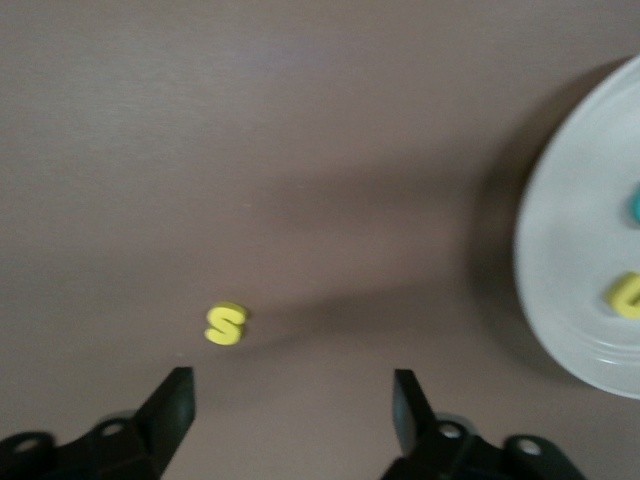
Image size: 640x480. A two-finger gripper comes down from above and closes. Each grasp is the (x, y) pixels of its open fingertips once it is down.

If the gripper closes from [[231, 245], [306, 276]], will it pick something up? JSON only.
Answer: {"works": false, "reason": "misses"}

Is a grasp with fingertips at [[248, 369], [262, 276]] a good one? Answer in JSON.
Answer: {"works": false, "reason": "slips"}

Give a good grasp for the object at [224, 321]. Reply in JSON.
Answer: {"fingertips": [[194, 304], [260, 336]]}

